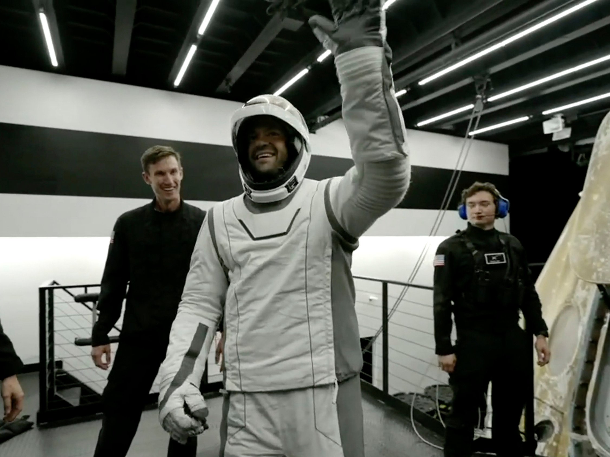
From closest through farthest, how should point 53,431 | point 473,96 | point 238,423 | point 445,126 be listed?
point 238,423 → point 53,431 → point 473,96 → point 445,126

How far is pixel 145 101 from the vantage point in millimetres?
5356

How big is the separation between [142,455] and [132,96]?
4366 millimetres

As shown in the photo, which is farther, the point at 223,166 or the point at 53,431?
the point at 223,166

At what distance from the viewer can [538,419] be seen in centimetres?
257

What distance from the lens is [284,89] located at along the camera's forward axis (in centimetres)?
560

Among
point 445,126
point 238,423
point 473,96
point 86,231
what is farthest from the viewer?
point 445,126

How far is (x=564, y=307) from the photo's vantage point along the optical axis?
2683mm

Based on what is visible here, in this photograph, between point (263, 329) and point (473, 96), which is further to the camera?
point (473, 96)

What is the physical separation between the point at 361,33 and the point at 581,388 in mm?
1577

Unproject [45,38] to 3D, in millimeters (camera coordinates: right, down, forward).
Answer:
(-2615, -1917, 3951)

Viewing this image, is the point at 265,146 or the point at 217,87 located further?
the point at 217,87

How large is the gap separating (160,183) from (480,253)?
191cm

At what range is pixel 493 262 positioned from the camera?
2440 millimetres

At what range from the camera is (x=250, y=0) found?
3.89 m

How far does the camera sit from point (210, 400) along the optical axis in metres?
3.69

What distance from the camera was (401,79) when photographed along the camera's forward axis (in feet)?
16.7

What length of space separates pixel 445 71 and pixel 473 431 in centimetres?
413

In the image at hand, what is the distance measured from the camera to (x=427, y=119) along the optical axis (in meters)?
7.13

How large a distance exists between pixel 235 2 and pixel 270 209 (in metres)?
3.57

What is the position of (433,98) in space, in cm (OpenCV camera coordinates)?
(210, -213, 659)

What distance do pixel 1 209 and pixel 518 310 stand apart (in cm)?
527

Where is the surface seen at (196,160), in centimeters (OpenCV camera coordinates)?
(-154, -97, 561)
